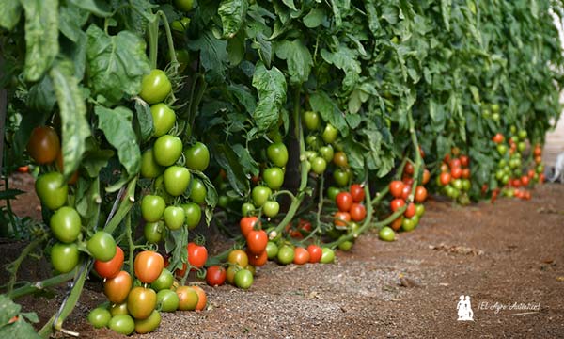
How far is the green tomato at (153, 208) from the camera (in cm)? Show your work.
Opposite edges: (153, 195), (153, 222)
True span ≈ 7.1 cm
Span in pixels = 222 - 195 = 27 px
Focal length ≈ 750 px
Distance = focal length × true span / span in pixels = 750 × 7.1 / 27 = 197.2 cm
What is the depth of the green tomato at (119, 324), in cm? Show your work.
Opposite edges: (107, 325), (134, 325)
True span ≈ 7.0 cm
Span in pixels = 134 - 107 = 27 px
Distance = focal length × true span / span in pixels = 750 × 7.0 / 27 = 194.4 cm
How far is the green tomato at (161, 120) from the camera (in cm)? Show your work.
Opposite edges: (161, 103), (161, 136)
True span ≈ 8.0 cm
Span in pixels = 136 - 103 = 33 px
Distance = focal length × true span / span in pixels = 750 × 8.0 / 33 = 181.8 cm
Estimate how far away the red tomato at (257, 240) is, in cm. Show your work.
Opposite edges: (257, 230), (257, 254)
True span ≈ 8.9 cm
Span in pixels = 254 - 230 = 24 px
Distance = focal length × true span / span in pixels = 750 × 8.9 / 24 = 278.1 cm
